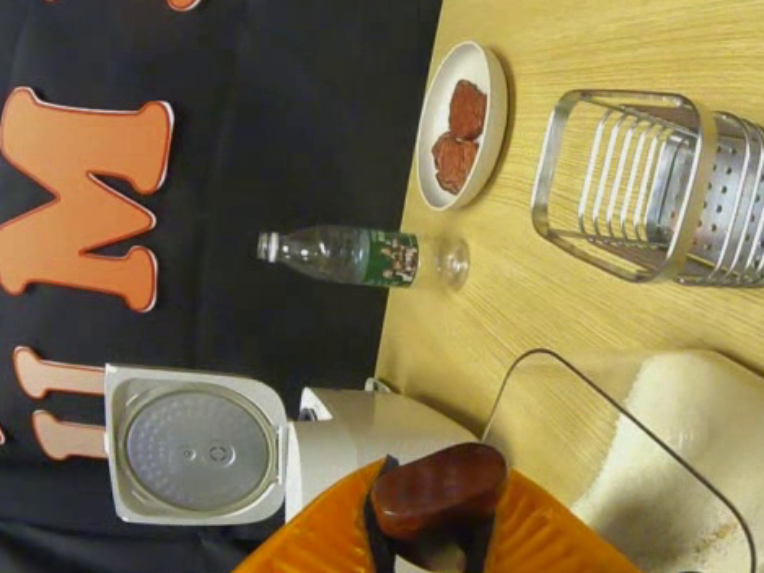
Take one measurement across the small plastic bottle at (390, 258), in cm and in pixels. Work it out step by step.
Actual span ≈ 21.7 cm
Opposite edges: (257, 246), (466, 266)
Span in pixels = √((466 − 257)² + (266 − 246)²) = 210 px
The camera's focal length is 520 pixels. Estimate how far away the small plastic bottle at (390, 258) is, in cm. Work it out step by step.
Depth = focal length × actual span / span in pixels = 520 × 21.7 / 210 = 53.7 cm
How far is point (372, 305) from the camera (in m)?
0.879
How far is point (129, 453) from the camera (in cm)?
47.5
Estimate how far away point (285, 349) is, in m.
0.854
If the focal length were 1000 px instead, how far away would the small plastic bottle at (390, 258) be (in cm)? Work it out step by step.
Depth = focal length × actual span / span in pixels = 1000 × 21.7 / 210 = 103.3 cm
